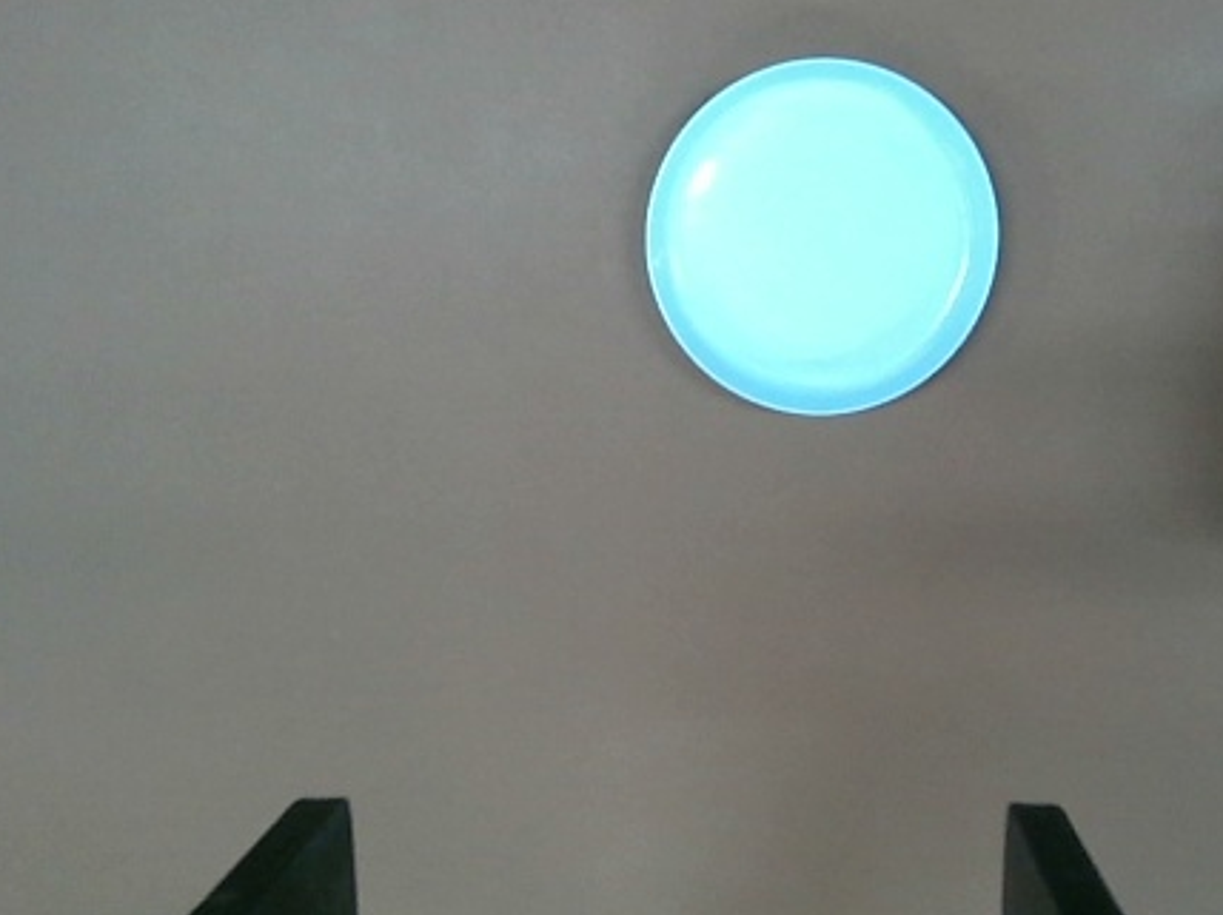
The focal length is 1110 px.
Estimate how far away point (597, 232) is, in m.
0.60
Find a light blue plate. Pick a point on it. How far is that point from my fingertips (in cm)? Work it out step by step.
Where the fingertips would meet: pixel (678, 866), depth ~ 16.4 cm
Light blue plate: pixel (825, 206), depth ~ 58.8 cm
Ahead = object depth - fingertip depth = 58.8 - 16.4 = 42.4 cm
Right of the fingertips ~ 5.2 cm
Down from the fingertips ~ -19.1 cm
Total distance = sqrt(ahead**2 + right**2 + down**2) = sqrt(42.4**2 + 5.2**2 + (-19.1)**2) = 46.8 cm
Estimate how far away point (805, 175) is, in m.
0.58
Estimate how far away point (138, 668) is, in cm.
66.5
